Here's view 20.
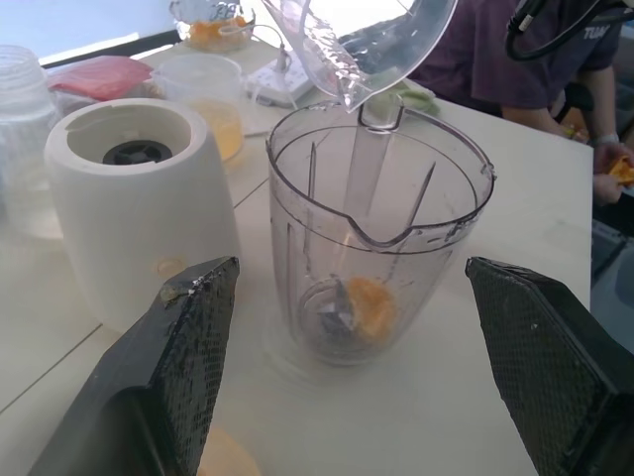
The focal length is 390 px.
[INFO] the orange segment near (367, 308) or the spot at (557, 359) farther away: The orange segment near (367, 308).
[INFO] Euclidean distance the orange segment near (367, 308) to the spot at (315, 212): 87 mm.
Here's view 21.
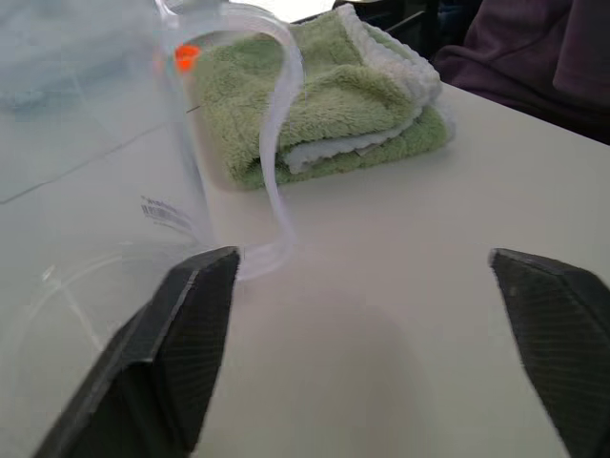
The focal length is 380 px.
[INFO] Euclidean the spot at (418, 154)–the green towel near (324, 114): 57 mm.
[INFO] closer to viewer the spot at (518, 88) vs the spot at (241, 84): The spot at (241, 84).
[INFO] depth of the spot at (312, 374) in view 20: 311 mm.
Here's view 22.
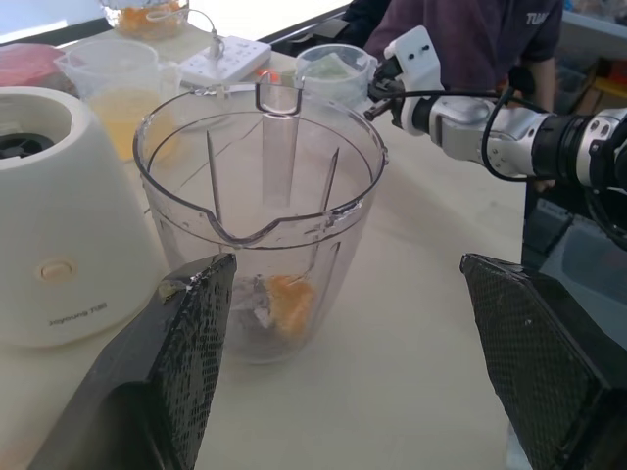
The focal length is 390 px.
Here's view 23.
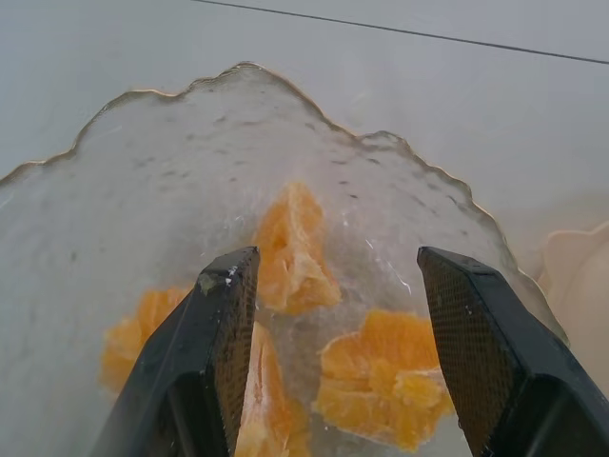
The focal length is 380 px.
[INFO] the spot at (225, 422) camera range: 66 mm.
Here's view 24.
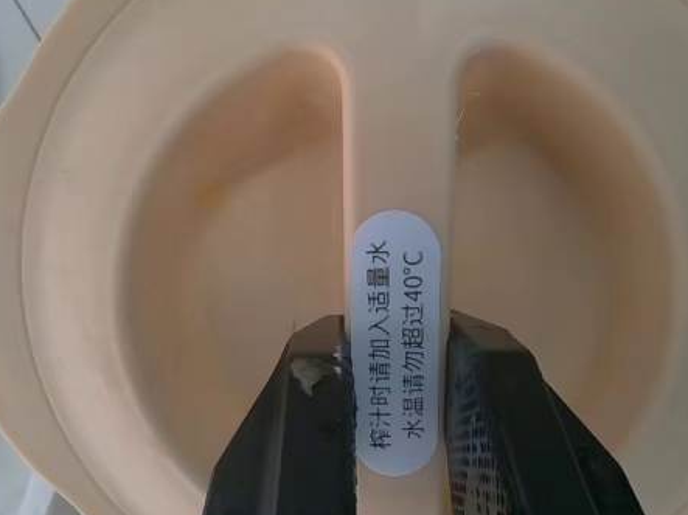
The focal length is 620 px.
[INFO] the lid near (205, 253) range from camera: 114 mm.
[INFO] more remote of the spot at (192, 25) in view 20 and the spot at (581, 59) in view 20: The spot at (581, 59) in view 20.
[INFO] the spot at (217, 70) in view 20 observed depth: 465 mm.
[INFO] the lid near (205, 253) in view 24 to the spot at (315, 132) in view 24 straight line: 30 mm.
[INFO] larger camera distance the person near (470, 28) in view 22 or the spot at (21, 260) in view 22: The person near (470, 28) in view 22.
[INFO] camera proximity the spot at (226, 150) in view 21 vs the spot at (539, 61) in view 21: The spot at (226, 150) in view 21.
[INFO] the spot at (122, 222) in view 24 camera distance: 100 mm.
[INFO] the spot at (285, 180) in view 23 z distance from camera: 174 mm.
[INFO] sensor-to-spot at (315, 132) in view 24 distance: 110 mm.
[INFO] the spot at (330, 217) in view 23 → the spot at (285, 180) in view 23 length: 27 mm.
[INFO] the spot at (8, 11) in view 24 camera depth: 377 mm.
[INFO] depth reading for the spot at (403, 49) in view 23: 214 mm.
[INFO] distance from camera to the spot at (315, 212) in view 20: 183 mm.
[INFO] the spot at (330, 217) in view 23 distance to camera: 169 mm.
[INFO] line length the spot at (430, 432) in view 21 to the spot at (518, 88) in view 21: 437 mm.
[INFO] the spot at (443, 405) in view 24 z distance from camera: 92 mm.
